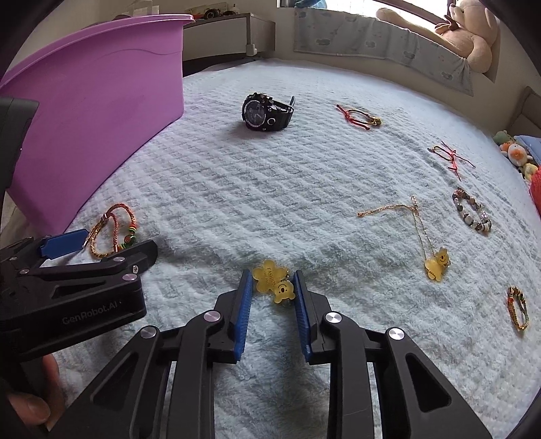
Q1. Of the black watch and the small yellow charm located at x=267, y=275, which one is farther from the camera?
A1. the black watch

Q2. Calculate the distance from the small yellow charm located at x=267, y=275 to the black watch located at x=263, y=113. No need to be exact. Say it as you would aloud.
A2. twenty-one centimetres

